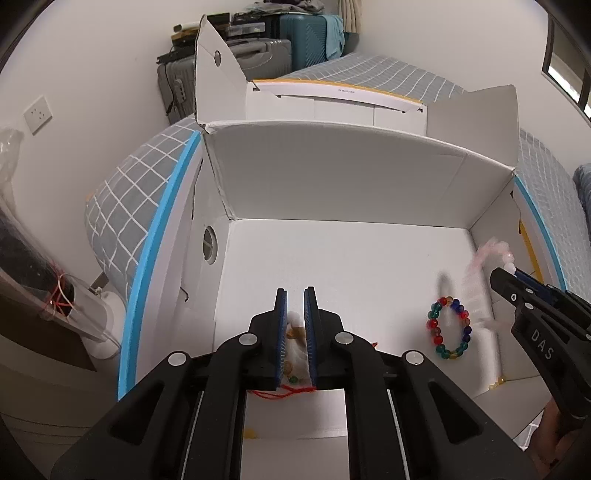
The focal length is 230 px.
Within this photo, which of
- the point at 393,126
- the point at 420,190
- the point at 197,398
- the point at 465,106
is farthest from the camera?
the point at 393,126

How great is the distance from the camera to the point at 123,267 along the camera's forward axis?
23.0 centimetres

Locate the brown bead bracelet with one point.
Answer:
[294, 334]

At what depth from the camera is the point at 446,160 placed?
168 mm

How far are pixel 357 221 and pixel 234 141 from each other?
0.524 feet

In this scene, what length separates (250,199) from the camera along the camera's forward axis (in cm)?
22.2

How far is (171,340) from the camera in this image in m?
0.108

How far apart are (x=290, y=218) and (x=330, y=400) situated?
0.188 meters

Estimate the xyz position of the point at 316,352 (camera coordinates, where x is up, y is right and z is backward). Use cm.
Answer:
(-3.8, 0.8, -7.2)

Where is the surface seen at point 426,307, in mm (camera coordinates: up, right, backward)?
(-67, 138, -201)

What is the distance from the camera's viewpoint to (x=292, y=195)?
217 millimetres

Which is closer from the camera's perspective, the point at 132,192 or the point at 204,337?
the point at 204,337

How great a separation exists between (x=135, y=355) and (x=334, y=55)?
47.71 inches

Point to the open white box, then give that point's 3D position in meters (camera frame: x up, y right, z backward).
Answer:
[332,185], at (0.053, 0.036, -0.205)

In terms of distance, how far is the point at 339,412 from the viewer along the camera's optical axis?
151 mm

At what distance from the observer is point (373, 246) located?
238mm

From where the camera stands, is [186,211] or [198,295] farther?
[198,295]

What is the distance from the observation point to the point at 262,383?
6.2 cm

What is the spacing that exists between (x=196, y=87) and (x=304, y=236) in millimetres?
179

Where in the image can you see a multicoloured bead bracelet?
(449,329)
